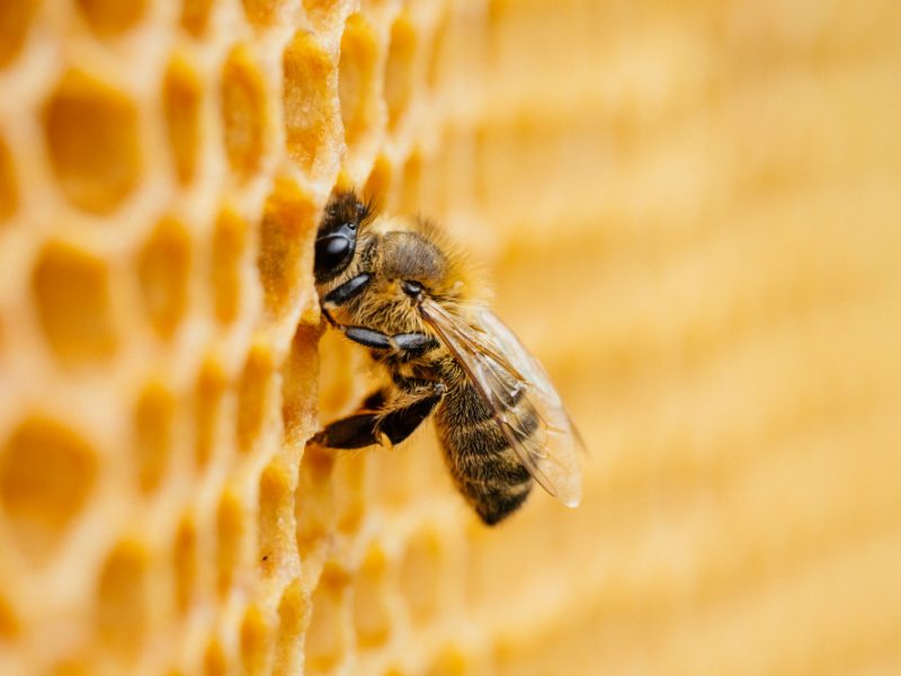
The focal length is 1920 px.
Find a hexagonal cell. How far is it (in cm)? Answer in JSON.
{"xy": [311, 106], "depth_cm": 6.5}
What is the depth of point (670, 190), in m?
0.09
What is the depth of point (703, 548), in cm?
9.8
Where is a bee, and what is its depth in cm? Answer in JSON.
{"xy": [439, 361], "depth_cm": 7.3}
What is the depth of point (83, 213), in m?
0.06
